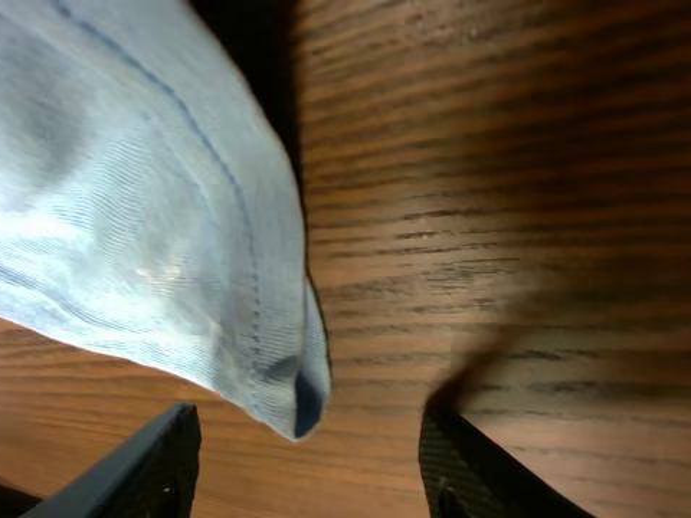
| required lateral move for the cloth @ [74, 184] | Left |
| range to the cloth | 3.3 inches |
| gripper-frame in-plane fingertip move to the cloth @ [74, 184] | 1.7 inches left, 1.9 inches up |
